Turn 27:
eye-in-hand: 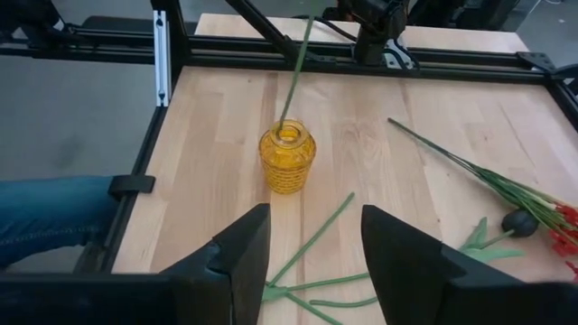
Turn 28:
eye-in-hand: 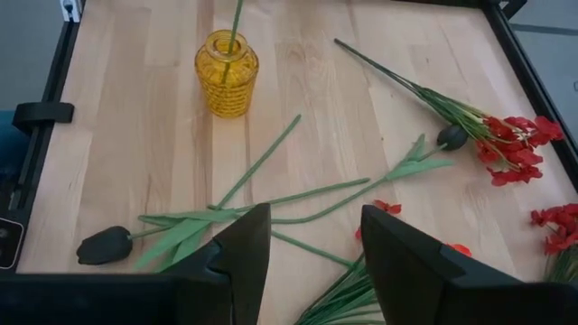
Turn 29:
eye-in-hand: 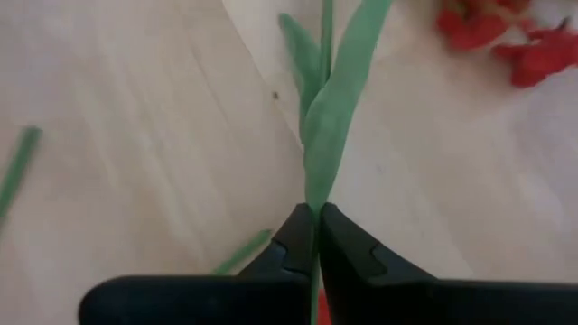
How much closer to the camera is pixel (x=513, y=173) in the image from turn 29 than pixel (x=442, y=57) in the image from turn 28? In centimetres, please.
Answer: 35.6
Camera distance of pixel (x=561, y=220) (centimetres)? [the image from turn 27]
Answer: 36.2
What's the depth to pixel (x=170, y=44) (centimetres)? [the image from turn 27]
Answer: 49.2
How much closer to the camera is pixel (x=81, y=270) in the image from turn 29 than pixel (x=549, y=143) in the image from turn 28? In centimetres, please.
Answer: 33.5
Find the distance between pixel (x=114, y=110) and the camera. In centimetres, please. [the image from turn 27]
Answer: 159.0
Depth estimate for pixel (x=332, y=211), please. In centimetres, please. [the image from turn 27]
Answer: 40.4
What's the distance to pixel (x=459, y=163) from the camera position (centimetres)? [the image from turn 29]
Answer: 15.6
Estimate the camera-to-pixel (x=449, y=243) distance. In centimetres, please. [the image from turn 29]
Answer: 14.7
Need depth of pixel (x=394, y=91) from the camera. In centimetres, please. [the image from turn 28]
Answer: 45.9
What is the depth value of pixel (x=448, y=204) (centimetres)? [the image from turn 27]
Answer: 41.9
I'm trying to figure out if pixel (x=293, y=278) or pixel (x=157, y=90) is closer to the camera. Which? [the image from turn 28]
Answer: pixel (x=293, y=278)
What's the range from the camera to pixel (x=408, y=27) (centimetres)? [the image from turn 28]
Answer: 53.1
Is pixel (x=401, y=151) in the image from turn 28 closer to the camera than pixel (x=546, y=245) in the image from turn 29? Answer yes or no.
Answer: No
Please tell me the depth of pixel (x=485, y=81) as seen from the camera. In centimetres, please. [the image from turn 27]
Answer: 57.7
